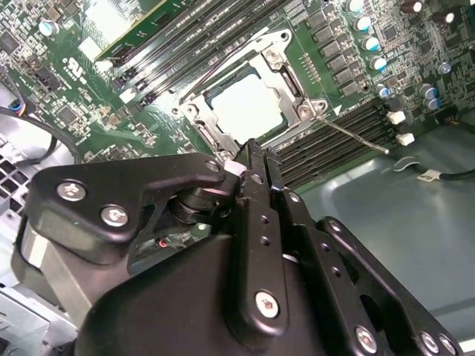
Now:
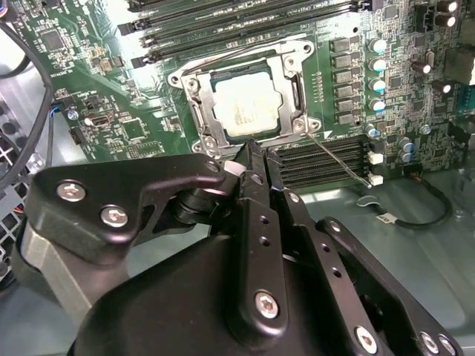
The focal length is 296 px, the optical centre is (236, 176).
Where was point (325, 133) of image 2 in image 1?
[335, 109]
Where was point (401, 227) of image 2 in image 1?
[448, 180]
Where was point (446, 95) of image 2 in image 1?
[453, 24]
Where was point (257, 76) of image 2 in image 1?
[245, 80]
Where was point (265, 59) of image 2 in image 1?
[247, 62]
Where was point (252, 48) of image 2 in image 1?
[232, 56]
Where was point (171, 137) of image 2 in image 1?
hidden
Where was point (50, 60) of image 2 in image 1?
[71, 132]
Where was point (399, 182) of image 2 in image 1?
[437, 132]
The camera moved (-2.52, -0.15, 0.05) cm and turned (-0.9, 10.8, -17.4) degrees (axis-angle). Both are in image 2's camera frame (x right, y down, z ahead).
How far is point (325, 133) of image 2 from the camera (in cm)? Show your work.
Same point in image 1: (335, 109)
Lens distortion: small
Corrected for the turn = (335, 109) rotated by (0.9, -10.8, 17.4) degrees = (292, 131)
Shift in x = 292 - 325 = -33 px
Pixels from centre = 292 - 236 = 56 px
Depth = (focal length × move right - pixels from centre × move ahead) / shift = (296 × (-2.52) - 56 × 0.05) / (-33) = (-745.92 - 2.8) / (-33) = -748.72 / (-33) = 22.7 cm
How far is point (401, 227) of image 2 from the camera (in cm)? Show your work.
Same point in image 1: (448, 180)
Lens distortion: small
Corrected for the turn = (448, 180) rotated by (0.9, -10.8, 17.4) degrees = (365, 224)
Shift in x = 365 - 401 = -36 px
Pixels from centre = 365 - 236 = 129 px
Depth = (focal length × move right - pixels from centre × move ahead) / shift = (296 × (-2.52) - 129 × 0.05) / (-36) = (-745.92 - 6.45) / (-36) = -752.37 / (-36) = 20.9 cm
